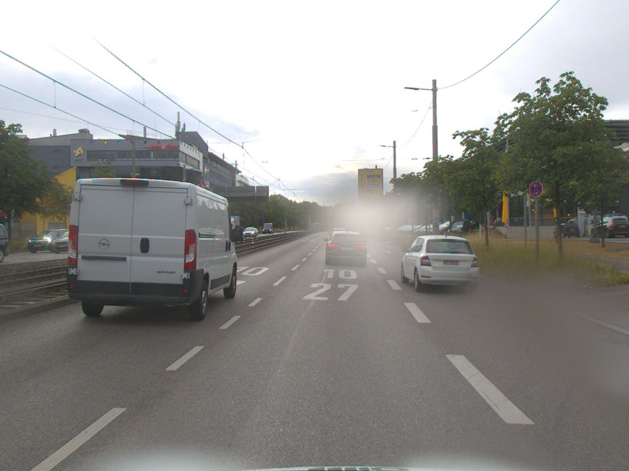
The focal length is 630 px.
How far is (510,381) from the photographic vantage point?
688 centimetres

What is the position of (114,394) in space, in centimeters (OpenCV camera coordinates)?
(-189, 144, 607)

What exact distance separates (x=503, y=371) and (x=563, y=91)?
12.9 m

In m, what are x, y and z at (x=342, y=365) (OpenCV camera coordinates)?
(0.33, 1.46, 7.48)

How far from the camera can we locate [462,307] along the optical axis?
13486 mm

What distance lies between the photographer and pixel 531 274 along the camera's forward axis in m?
18.2

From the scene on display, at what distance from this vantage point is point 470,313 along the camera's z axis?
1266 cm

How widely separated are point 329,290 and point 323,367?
9.14 metres

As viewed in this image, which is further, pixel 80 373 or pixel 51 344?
pixel 51 344

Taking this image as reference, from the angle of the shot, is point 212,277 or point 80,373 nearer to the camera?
point 80,373

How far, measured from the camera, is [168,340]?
898cm

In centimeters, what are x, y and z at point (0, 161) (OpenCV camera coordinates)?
(-2541, -569, 5174)

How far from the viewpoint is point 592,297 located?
14.7 m

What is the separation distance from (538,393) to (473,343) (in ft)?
9.30

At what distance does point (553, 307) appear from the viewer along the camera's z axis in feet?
44.8

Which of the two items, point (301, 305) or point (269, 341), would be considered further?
point (301, 305)

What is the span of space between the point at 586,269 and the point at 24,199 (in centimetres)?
4680

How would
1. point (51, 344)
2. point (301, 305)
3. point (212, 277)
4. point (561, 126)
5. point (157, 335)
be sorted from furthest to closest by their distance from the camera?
point (561, 126), point (301, 305), point (212, 277), point (157, 335), point (51, 344)

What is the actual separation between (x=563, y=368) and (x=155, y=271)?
568 cm

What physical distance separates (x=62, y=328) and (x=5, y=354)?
6.67 feet

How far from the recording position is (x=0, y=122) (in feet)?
170

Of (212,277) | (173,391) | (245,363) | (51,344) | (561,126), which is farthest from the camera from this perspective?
(561,126)

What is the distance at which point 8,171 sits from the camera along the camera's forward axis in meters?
50.1
